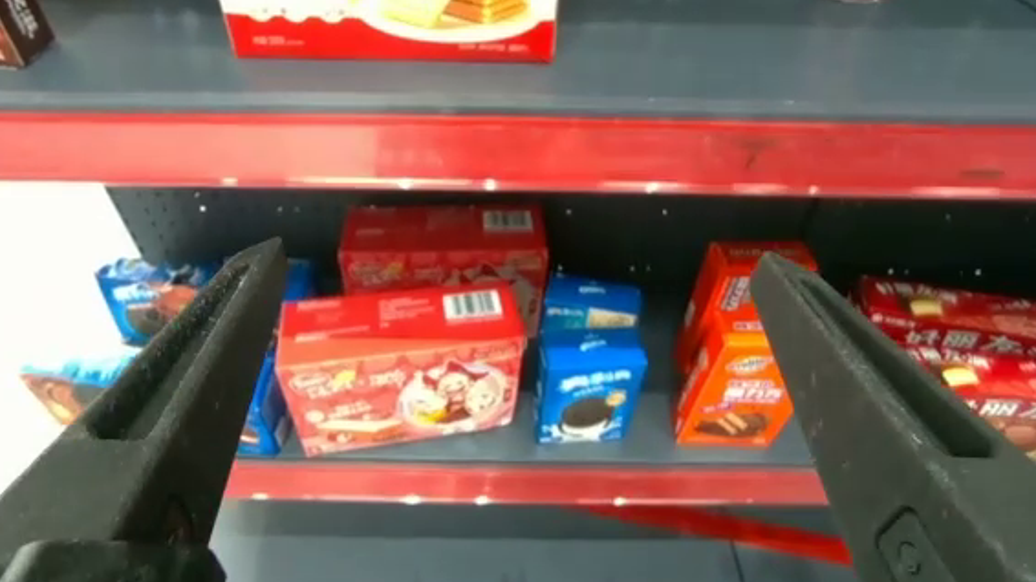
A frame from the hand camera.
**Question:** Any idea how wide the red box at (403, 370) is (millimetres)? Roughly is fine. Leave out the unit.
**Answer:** 161

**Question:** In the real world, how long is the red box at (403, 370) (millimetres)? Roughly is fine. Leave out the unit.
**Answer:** 228

